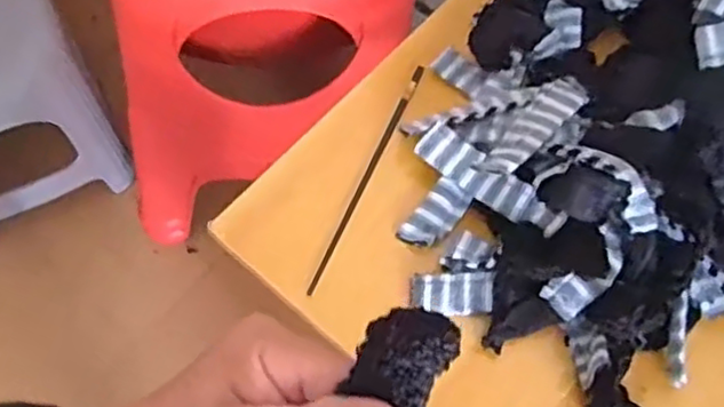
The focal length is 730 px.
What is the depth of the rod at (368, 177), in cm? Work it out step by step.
Opposite edges: (422, 66), (306, 295)
Actual span ≈ 21.6 cm
Apparent span = √((422 − 306)² + (295 − 66)²) = 257 px
Distance from the camera = focal length × actual span / apparent span = 730 × 21.6 / 257 = 61.4 cm
